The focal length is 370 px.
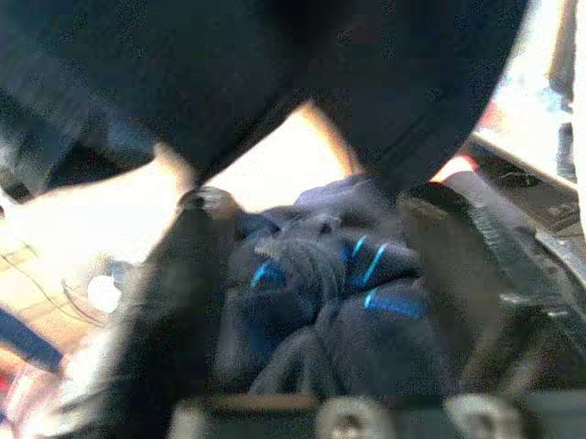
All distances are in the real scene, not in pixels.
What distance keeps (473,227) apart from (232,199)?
0.057 m

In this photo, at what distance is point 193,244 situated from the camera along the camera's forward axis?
0.071 meters

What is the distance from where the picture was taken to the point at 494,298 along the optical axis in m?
0.062

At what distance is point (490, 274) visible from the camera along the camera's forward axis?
6.4 centimetres

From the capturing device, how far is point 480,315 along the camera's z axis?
6.5cm

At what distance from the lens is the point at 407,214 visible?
3.64 inches

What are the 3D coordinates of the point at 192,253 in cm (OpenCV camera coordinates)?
(-1.9, 0.7, 6.9)

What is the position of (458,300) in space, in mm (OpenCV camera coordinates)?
(31, 16, 70)

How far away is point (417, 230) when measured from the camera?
0.289 feet

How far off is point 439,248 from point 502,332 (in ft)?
0.070

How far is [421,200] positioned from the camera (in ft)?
0.292

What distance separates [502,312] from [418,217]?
0.104 feet

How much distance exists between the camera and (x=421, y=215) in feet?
0.284

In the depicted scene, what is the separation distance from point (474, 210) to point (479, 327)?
0.024 m

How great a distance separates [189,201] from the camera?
83mm

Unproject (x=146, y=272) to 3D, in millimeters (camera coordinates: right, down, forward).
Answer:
(-24, 10, 61)
